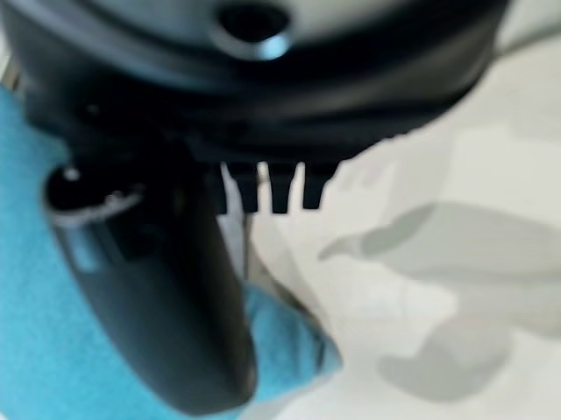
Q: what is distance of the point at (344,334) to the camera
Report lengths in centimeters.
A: 29.4cm.
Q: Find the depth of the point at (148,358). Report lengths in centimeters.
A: 7.1cm.
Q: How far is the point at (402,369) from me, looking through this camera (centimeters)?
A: 24.3cm.
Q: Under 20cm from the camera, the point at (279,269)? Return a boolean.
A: False
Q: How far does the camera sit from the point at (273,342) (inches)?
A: 9.8in.
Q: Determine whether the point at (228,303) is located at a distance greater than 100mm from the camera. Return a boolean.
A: False
